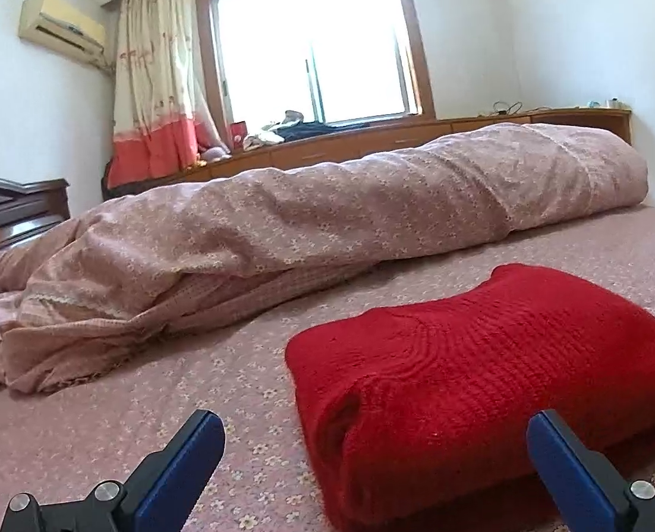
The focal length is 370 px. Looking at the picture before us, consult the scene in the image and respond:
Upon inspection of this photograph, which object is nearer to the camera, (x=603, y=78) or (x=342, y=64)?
(x=603, y=78)

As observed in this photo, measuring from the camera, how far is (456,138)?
1.975 ft

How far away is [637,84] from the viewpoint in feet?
3.959

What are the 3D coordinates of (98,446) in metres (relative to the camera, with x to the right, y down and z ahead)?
(-0.228, 0.162, 0.270)

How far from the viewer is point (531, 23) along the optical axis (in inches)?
74.86

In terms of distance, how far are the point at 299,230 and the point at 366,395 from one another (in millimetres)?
346

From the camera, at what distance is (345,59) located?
8.079 ft

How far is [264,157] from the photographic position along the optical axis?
213.5cm

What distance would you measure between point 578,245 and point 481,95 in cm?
244.1

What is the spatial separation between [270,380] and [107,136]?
2.596m

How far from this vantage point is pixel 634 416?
107 mm

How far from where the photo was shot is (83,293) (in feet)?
1.401

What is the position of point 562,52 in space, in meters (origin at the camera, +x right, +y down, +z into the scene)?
(1.439, -1.463, 1.713)

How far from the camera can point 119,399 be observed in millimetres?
344

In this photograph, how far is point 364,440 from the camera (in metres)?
0.110

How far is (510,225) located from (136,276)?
532 millimetres

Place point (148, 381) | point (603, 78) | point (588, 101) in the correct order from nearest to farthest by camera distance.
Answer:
point (148, 381) < point (603, 78) < point (588, 101)

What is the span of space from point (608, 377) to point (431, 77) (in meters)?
2.775

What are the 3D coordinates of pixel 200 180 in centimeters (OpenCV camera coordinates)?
(-80.7, -54.5, 217.5)

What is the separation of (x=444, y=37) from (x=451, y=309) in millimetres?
2838

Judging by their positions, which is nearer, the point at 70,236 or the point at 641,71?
the point at 70,236

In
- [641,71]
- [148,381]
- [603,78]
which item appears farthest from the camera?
[603,78]

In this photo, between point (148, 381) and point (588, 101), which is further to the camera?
point (588, 101)
